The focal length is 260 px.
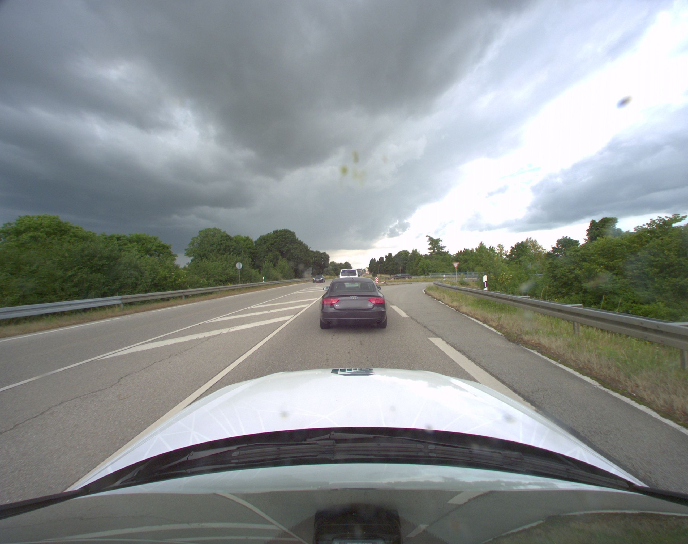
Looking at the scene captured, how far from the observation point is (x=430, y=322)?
7591 mm

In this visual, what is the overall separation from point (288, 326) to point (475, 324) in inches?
209

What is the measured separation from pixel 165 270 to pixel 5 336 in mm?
9598

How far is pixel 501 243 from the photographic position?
73017 mm

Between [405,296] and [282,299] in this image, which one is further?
[405,296]

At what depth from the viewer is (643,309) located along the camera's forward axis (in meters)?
11.1

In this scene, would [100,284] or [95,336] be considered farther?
[100,284]

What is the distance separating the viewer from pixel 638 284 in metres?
12.9

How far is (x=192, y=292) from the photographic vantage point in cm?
1564

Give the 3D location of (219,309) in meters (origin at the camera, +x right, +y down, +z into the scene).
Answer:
(-5.88, 1.72, 11.66)

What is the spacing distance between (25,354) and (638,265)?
22209 mm

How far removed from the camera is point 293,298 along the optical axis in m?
16.0

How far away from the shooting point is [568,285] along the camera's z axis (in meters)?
16.6

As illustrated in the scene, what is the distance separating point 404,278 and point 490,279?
71.1ft

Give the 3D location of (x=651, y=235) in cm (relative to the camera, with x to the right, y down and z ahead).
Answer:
(1507, -172, 1282)

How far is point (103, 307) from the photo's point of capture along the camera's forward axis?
38.9ft

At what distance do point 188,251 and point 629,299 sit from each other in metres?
71.6

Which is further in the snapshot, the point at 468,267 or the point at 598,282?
the point at 468,267

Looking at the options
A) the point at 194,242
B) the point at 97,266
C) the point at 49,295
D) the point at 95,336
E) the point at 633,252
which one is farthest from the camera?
the point at 194,242

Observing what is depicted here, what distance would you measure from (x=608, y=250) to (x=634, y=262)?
4.47 ft

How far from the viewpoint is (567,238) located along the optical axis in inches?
2162

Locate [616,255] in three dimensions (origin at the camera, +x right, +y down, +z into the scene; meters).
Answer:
(14.13, -0.76, 13.61)

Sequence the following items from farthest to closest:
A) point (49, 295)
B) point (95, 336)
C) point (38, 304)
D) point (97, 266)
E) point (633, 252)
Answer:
point (633, 252)
point (97, 266)
point (49, 295)
point (38, 304)
point (95, 336)
